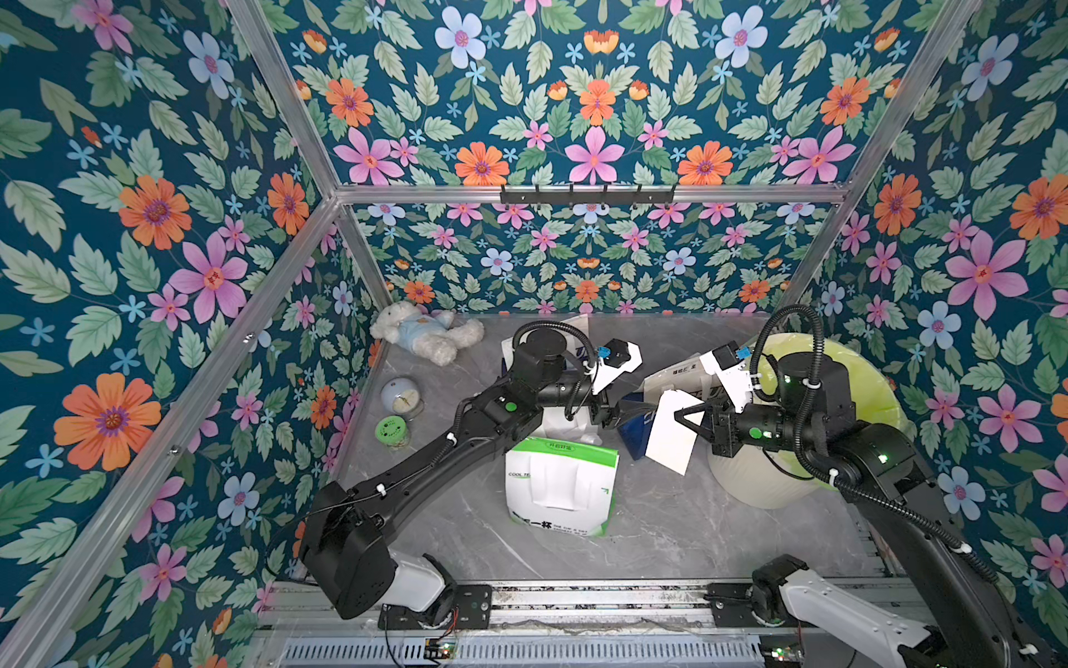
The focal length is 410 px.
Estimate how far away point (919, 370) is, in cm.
79.9
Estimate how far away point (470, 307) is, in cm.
124.8
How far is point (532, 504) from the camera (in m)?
0.76
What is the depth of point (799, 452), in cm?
47.7
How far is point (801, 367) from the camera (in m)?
0.47
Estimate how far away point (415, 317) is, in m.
1.11
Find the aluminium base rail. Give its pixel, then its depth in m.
(653, 609), 0.757 m
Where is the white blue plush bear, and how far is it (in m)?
(428, 335), 1.068 m
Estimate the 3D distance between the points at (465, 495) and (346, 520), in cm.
43.4
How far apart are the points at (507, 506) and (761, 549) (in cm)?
52.0
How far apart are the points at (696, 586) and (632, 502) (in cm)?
19.2
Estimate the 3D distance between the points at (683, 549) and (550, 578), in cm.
27.2
